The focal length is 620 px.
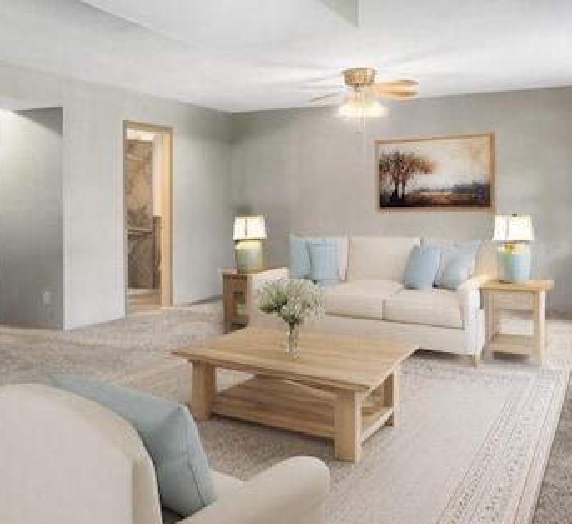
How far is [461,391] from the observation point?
4.04m

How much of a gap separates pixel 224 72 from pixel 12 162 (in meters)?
2.39

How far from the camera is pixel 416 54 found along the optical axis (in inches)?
199

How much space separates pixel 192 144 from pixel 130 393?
6534mm

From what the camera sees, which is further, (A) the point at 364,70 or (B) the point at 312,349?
(A) the point at 364,70

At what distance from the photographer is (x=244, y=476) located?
2904 millimetres

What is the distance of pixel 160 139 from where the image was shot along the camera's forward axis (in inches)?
298

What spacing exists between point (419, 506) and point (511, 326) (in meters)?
3.85

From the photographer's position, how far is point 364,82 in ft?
17.8

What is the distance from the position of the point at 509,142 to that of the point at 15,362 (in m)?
5.41

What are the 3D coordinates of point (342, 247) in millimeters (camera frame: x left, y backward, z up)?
(-557, -5996, 149)

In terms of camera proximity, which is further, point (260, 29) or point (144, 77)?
point (144, 77)

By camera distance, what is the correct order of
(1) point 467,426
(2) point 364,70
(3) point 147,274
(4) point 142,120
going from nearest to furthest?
(1) point 467,426
(2) point 364,70
(4) point 142,120
(3) point 147,274

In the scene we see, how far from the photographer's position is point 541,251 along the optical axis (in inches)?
268

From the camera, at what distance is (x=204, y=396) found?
3.59 metres

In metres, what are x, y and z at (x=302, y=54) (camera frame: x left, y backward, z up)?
(-0.14, -5.01, 1.72)

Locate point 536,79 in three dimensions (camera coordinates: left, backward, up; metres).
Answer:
(-2.56, -6.13, 1.88)

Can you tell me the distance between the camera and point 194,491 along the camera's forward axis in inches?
59.3

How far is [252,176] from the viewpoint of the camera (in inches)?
333

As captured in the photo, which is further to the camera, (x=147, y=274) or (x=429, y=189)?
(x=147, y=274)

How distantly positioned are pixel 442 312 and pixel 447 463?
1854 millimetres

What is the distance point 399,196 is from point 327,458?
4.89 metres

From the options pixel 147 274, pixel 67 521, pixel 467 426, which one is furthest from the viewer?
pixel 147 274
